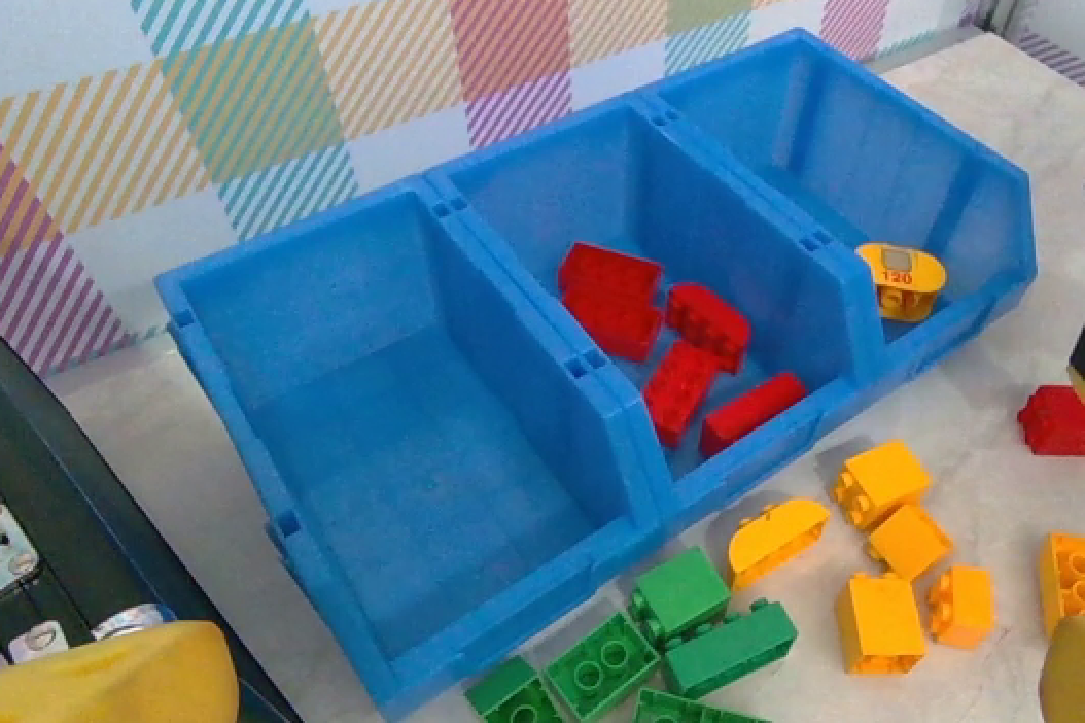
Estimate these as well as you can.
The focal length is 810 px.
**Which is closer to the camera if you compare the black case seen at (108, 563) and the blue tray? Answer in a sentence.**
The black case is closer.

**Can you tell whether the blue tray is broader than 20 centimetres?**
Yes

